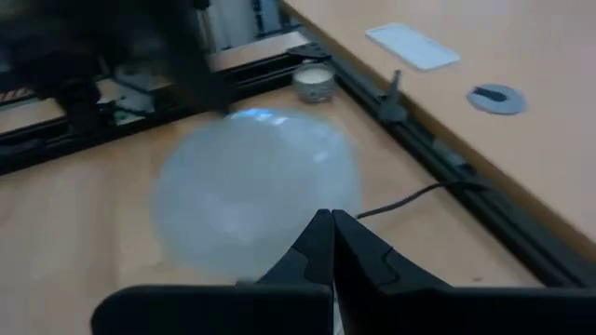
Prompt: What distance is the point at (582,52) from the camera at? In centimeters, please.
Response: About 50.8 centimeters.

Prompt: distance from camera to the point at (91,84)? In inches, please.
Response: Roughly 15.7 inches.

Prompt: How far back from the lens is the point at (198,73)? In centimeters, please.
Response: 14.7 centimeters from the camera.

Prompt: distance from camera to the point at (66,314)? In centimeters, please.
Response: 27.2 centimeters from the camera.

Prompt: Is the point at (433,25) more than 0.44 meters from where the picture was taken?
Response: Yes.

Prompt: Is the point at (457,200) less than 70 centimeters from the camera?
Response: Yes.

